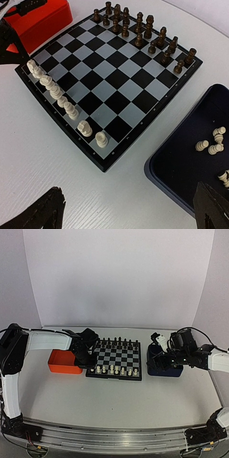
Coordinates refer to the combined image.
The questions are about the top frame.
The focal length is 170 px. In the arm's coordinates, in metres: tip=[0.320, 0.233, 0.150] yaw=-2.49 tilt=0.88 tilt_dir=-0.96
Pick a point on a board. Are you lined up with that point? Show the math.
Board: at (111, 82)
Where the gripper would land if lowered straight down: (124, 188)
Offset right in the image ≈ -0.022 m
Offset up in the image ≈ 0.172 m
Image right, in the arm's axes = (cos(yaw), sin(yaw)) = (cos(-2.49), sin(-2.49)) = (-0.795, -0.606)
Image up, in the arm's axes = (-sin(yaw), cos(yaw)) = (0.606, -0.795)
Move = offset right · image right + offset up · image up = -0.022 · (-0.795, -0.606) + 0.172 · (0.606, -0.795) = (0.122, -0.123) m
New position = tip + move = (0.320, 0.233) + (0.122, -0.123) = (0.442, 0.110) m
Distance to move = √(0.122² + (-0.123)²) = 0.173 m
Lined up (within 0.02 m)? 0.173 ≥ 0.02, so no
